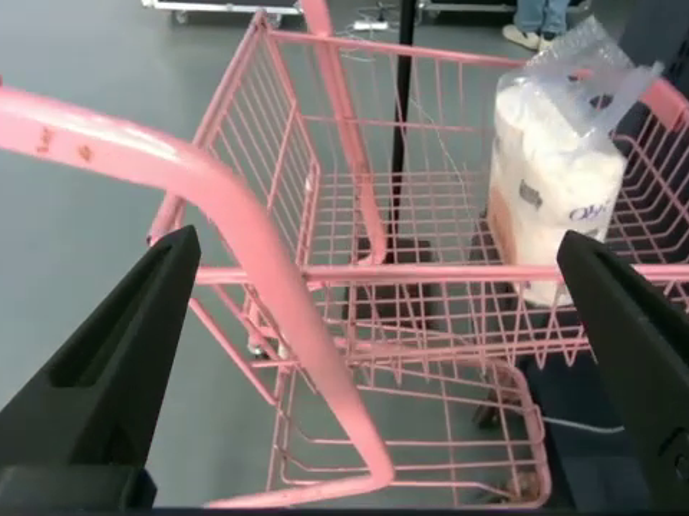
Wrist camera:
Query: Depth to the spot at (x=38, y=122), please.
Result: 20.2 centimetres
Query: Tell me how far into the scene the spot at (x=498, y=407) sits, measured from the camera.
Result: 91.7 centimetres
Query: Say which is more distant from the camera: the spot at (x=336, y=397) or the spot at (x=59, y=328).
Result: the spot at (x=59, y=328)
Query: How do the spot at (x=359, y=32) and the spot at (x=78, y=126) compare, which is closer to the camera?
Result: the spot at (x=78, y=126)
